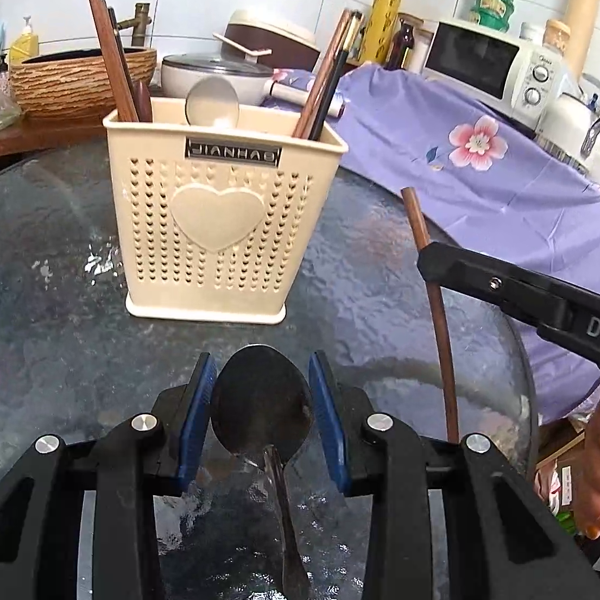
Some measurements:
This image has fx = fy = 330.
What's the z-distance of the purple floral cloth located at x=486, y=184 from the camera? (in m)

0.632 meters

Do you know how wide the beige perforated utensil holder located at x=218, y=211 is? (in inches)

5.1 inches

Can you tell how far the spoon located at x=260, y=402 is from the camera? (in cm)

10.9 centimeters

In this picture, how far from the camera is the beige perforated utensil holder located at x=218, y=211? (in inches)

7.8 inches

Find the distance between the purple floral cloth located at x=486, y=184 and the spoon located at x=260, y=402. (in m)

0.780 meters

